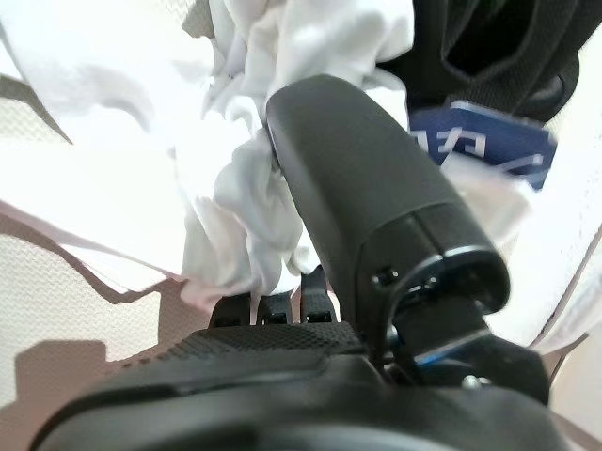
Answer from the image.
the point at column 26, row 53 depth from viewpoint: 10 centimeters
